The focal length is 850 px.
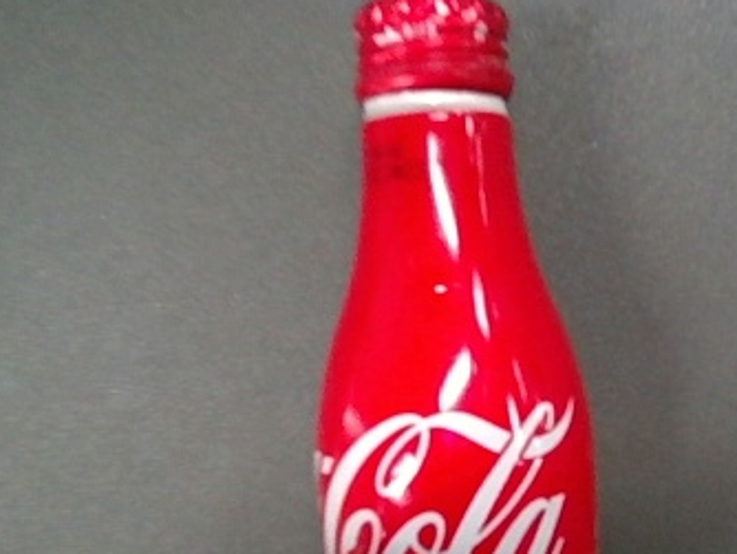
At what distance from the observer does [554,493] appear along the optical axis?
0.444 feet

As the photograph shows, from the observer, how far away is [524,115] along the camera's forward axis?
0.183 meters

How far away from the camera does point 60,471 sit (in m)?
0.208

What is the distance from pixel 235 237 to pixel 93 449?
60mm

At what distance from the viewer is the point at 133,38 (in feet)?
0.666

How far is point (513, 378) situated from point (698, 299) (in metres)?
0.062

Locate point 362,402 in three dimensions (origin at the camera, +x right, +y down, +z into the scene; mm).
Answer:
(-1, 21, 141)

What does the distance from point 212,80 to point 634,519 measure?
134mm

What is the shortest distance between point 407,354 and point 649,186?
73 millimetres

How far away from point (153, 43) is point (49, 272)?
0.186 ft

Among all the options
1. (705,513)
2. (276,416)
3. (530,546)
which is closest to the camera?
(530,546)

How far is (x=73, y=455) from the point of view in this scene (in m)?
0.207

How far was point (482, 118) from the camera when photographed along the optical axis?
148 mm

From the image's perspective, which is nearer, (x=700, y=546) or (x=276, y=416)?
(x=700, y=546)

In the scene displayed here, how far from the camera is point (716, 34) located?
173 millimetres

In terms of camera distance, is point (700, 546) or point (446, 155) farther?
point (700, 546)

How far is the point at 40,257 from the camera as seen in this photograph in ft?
0.684

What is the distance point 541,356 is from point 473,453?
20 millimetres

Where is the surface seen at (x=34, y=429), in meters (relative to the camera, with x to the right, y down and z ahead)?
(-0.077, 0.036, 0.210)

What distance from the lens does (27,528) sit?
0.211 m

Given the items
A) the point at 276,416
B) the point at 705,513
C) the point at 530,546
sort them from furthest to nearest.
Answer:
1. the point at 276,416
2. the point at 705,513
3. the point at 530,546

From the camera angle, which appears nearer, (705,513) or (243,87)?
(705,513)

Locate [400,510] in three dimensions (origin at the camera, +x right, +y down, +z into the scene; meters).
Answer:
(0.005, 0.038, 0.135)
